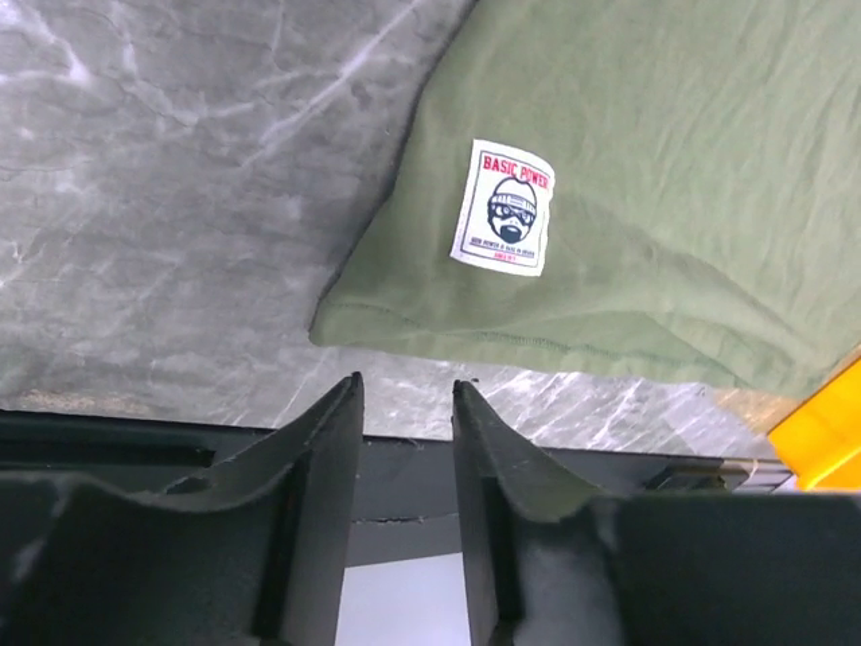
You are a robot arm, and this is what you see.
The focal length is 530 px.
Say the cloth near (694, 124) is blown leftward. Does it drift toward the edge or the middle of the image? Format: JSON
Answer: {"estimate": "the middle"}
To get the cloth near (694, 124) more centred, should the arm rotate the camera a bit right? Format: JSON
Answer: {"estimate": "yes"}
